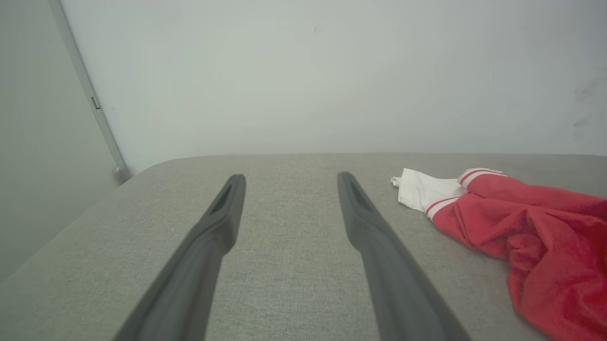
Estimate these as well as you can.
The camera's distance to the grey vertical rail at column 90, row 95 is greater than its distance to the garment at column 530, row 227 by 45.1 cm.
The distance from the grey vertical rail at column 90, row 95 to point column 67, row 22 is 19.5 cm.
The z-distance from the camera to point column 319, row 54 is 59.1 cm.
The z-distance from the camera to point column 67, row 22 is 57.5 cm.
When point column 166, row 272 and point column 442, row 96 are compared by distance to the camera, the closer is point column 166, row 272.
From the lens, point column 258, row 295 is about 22.0 cm away.
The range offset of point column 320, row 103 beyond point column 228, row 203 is 56.0 cm.
